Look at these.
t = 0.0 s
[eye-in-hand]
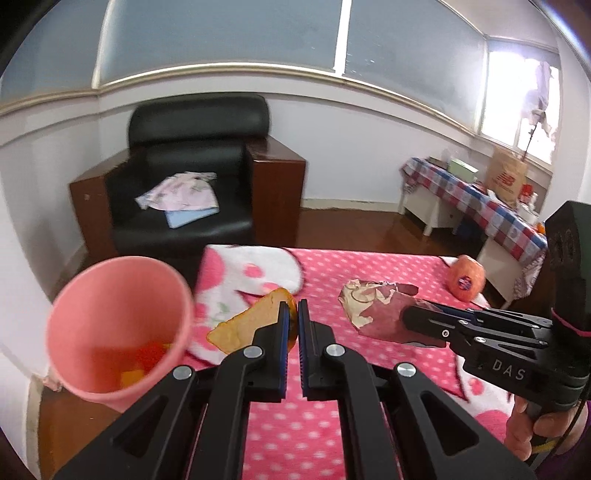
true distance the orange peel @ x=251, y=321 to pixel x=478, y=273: 15.1 in.
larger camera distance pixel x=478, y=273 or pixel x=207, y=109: Pixel x=207, y=109.
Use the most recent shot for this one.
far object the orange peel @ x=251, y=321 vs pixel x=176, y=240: Pixel x=176, y=240.
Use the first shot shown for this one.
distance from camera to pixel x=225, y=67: 37.1 in.
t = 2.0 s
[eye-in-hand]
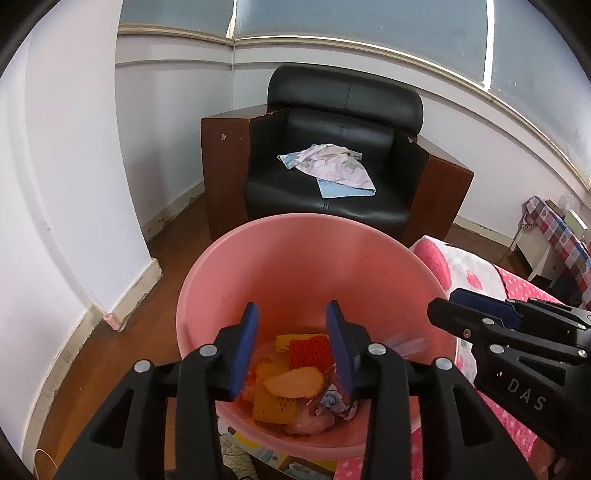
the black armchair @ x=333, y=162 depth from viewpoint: 30.4 in.
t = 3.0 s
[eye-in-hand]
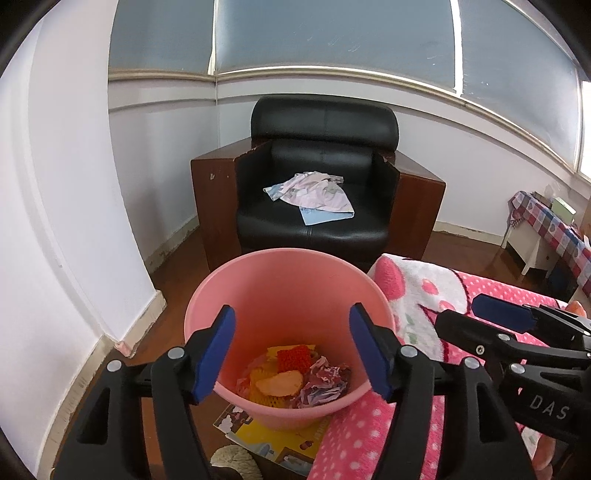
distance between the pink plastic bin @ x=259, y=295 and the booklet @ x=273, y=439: 10.0 in.
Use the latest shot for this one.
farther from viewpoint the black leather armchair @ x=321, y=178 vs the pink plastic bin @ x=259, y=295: The black leather armchair.
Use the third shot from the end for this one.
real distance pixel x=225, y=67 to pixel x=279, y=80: 13.1 in.
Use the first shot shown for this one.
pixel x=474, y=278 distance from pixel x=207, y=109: 51.3 in.
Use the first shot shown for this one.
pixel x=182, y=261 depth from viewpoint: 30.1 in.
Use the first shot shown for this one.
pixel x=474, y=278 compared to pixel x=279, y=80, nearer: Pixel x=474, y=278.
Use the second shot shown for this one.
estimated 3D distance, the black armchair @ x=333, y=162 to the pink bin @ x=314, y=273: 24.6 in.
